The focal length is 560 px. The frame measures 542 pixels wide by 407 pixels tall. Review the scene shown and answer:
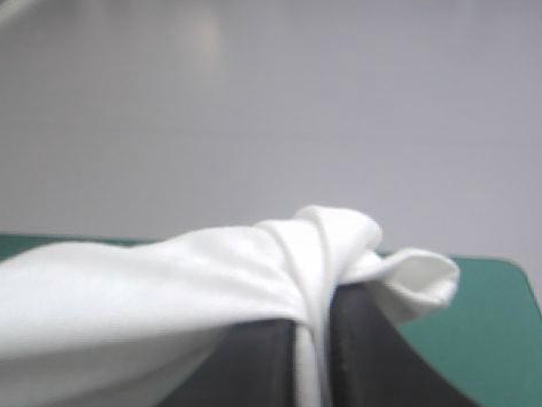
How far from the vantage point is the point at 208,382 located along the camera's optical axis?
0.078 metres

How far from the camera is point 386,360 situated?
82mm

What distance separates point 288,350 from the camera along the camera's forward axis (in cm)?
8.8

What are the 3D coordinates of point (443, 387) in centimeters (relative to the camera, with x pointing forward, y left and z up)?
(7.4, -2.2, -2.4)

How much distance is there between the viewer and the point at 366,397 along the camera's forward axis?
0.073 meters

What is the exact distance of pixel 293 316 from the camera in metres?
0.098

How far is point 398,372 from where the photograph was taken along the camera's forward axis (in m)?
0.079

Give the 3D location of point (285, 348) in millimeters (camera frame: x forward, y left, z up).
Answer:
(88, -2, -22)

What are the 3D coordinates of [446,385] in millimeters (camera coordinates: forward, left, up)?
(75, -23, -24)

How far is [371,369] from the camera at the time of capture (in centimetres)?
8.0

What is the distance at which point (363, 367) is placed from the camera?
8.0cm

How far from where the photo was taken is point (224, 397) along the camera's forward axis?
7.4 cm
